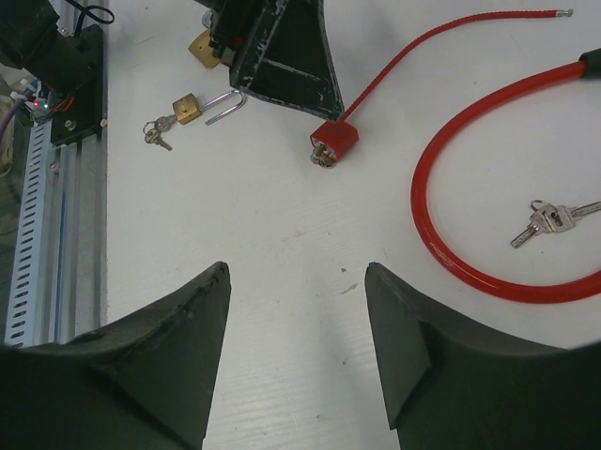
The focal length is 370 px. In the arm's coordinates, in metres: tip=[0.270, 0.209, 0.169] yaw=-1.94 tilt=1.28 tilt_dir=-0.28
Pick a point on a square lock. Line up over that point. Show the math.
Square lock: at (186, 108)
Going straight down, the gripper lands at: (352, 322)
Offset right in the picture: about -0.173 m
Offset up in the picture: about 0.237 m
Picture right, in the arm's axes = (cos(yaw), sin(yaw)) = (cos(-1.94), sin(-1.94)) = (-0.361, -0.933)
Picture up, in the arm's axes = (-sin(yaw), cos(yaw)) = (0.933, -0.361)
Move = offset right * picture right + offset up * picture up = -0.173 * (-0.361, -0.933) + 0.237 * (0.933, -0.361) = (0.284, 0.076) m
Goal = tip + move = (0.270, 0.209) + (0.284, 0.076) = (0.554, 0.285) m
Distance to move = sqrt(0.284^2 + 0.076^2) = 0.294 m
Lined up before moving (within 0.02 m)? 0.294 >= 0.02, so no
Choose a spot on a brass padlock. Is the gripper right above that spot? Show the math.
Brass padlock: at (201, 49)
Going straight down, the gripper lands at: (352, 322)
Offset right in the picture: about -0.161 m
Offset up in the picture: about 0.315 m
Picture right, in the arm's axes = (cos(yaw), sin(yaw)) = (cos(-1.94), sin(-1.94)) = (-0.361, -0.933)
Picture up, in the arm's axes = (-sin(yaw), cos(yaw)) = (0.933, -0.361)
Move = offset right * picture right + offset up * picture up = -0.161 * (-0.361, -0.933) + 0.315 * (0.933, -0.361) = (0.352, 0.036) m
Goal = tip + move = (0.270, 0.209) + (0.352, 0.036) = (0.622, 0.245) m
Distance to move = sqrt(0.352^2 + 0.036^2) = 0.354 m
Lined up (within 0.02 m)? 0.354 >= 0.02, so no
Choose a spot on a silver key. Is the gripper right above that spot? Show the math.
Silver key: at (153, 136)
Going straight down, the gripper lands at: (352, 322)
Offset right in the picture: about -0.217 m
Offset up in the picture: about 0.212 m
Picture right, in the arm's axes = (cos(yaw), sin(yaw)) = (cos(-1.94), sin(-1.94)) = (-0.361, -0.933)
Picture up, in the arm's axes = (-sin(yaw), cos(yaw)) = (0.933, -0.361)
Move = offset right * picture right + offset up * picture up = -0.217 * (-0.361, -0.933) + 0.212 * (0.933, -0.361) = (0.276, 0.126) m
Goal = tip + move = (0.270, 0.209) + (0.276, 0.126) = (0.546, 0.335) m
Distance to move = sqrt(0.276^2 + 0.126^2) = 0.303 m
Lined up (within 0.02 m)? 0.303 >= 0.02, so no
